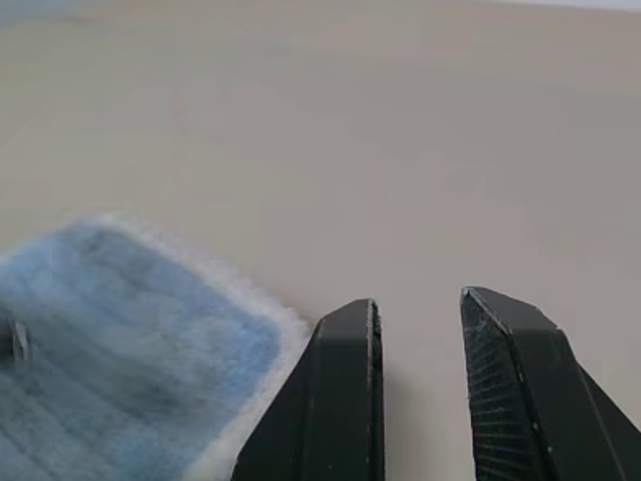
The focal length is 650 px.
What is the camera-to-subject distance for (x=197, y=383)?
190 millimetres

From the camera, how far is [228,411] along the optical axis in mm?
178

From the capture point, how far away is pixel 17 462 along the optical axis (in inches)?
6.90

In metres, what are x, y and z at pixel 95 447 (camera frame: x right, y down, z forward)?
(-0.061, 0.057, 0.176)

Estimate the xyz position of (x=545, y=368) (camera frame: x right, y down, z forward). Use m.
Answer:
(0.025, 0.014, 0.068)

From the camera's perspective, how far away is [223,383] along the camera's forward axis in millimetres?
187

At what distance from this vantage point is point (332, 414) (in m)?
0.066

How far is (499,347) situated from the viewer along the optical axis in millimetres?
74

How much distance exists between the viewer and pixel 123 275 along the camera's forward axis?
0.237m

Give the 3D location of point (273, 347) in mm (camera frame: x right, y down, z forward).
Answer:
(-14, 32, 192)

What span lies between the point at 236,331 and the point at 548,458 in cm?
15.2

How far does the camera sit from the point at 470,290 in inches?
3.79

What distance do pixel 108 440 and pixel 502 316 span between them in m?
0.135

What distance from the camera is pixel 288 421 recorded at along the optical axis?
67mm

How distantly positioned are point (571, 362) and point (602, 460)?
1.2 centimetres
